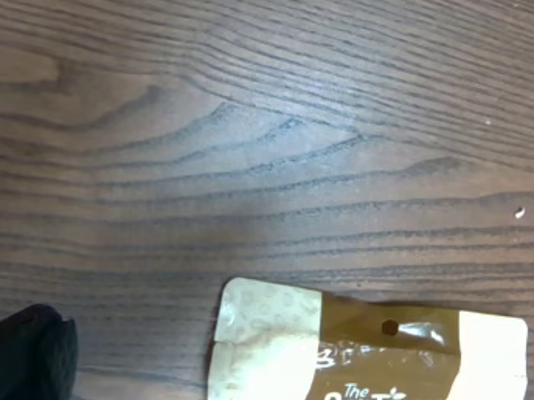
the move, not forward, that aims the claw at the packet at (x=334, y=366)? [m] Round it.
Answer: 0.01 m right and 0.10 m down
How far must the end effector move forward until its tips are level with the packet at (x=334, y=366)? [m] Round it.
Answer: 0.08 m
